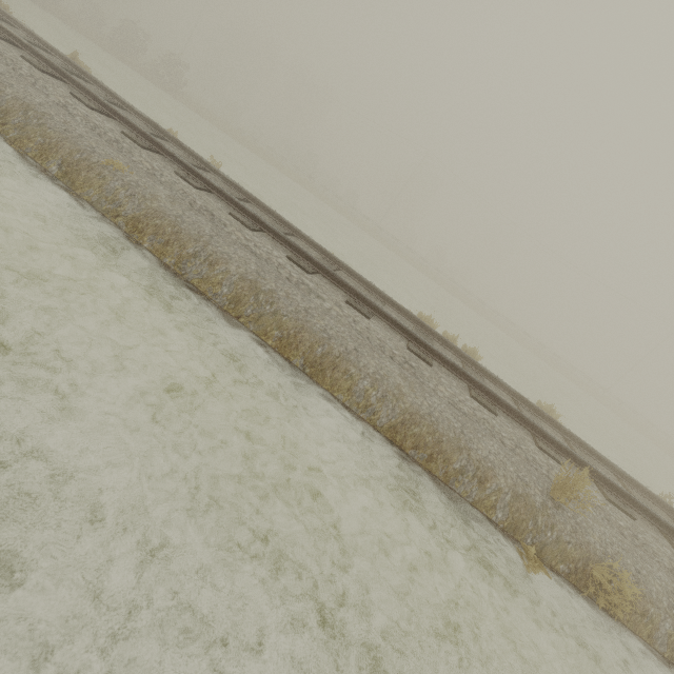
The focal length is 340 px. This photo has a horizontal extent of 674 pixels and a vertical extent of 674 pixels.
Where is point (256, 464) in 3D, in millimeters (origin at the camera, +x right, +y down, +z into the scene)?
(-909, 1443, 3801)

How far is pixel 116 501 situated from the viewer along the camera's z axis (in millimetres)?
2705

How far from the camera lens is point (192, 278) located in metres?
5.04

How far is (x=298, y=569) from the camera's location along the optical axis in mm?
3119

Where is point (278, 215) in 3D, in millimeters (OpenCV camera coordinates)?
(-1432, -2981, 8258)

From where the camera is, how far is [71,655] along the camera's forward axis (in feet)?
6.39

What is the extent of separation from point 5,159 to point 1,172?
0.26 metres

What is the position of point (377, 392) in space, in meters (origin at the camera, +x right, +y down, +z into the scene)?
(0.58, 0.80, 4.85)

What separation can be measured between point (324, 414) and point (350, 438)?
476mm

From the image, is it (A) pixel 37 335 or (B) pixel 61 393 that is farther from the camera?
(A) pixel 37 335

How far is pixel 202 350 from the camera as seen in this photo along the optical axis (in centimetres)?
468

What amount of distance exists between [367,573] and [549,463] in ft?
12.7

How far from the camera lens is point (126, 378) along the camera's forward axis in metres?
3.72

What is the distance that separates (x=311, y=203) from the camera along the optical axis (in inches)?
1166

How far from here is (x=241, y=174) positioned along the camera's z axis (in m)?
20.4

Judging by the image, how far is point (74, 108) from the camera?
6.45 m

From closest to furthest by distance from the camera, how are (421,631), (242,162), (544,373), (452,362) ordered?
1. (421,631)
2. (452,362)
3. (242,162)
4. (544,373)

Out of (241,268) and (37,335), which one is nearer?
(37,335)

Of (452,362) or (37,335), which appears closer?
(37,335)

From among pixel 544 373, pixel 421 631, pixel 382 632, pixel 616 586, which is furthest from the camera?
pixel 544 373

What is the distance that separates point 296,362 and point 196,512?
231cm

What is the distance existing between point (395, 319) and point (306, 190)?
3215 cm
